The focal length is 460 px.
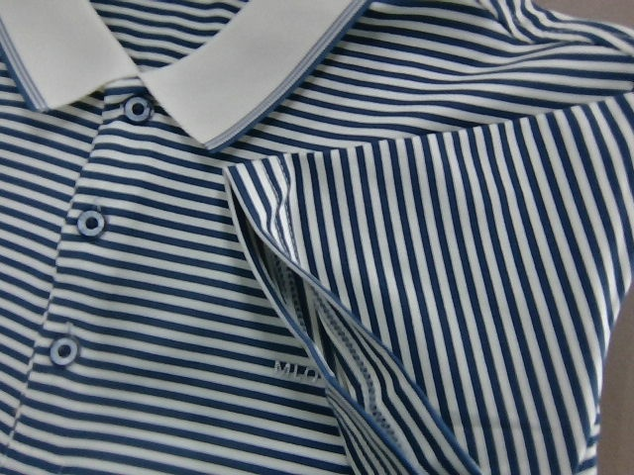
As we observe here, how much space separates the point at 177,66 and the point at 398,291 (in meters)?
0.13

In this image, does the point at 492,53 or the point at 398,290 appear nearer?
the point at 398,290

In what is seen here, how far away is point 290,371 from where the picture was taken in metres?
0.17

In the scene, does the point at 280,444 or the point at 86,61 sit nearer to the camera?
the point at 280,444

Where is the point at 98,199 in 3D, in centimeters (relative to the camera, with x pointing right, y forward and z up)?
(-8.6, 17.9, 1.4)

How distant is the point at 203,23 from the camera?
0.20 meters

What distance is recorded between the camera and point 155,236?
0.18m

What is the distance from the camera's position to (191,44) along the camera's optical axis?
196 millimetres

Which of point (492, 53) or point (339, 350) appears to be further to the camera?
point (492, 53)

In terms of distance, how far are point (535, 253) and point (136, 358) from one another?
151mm

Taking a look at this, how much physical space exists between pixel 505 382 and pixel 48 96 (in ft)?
0.67

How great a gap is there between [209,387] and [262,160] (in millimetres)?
88

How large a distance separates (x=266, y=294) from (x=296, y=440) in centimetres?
5.3

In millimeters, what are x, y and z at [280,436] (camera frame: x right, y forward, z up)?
(-13, 164, -72)

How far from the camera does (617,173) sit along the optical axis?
164mm

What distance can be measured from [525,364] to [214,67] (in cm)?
16.2

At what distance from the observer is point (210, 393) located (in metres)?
0.17

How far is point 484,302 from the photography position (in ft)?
0.53

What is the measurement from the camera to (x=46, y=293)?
0.586 ft

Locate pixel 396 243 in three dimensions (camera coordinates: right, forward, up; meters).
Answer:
(0.029, 0.170, -0.003)

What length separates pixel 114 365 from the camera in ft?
0.56
